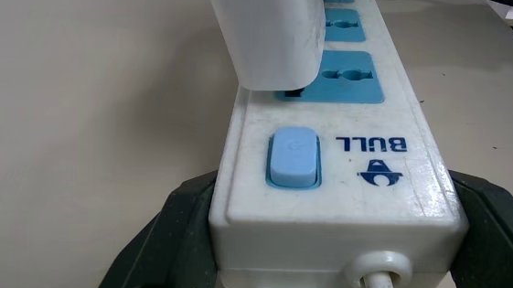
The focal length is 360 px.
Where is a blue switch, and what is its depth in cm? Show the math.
Location: (293, 157)
Opposite edges: (268, 158), (318, 158)
Apparent size = 318 - 268 = 50 px
Real size ≈ 1.2 cm
Distance = focal length * real size / apparent size = 360 * 1.2 / 50 = 8.6 cm
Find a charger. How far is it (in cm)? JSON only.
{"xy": [266, 14], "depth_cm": 7.8}
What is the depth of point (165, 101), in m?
0.16
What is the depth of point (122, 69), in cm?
17.1
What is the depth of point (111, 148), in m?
0.13
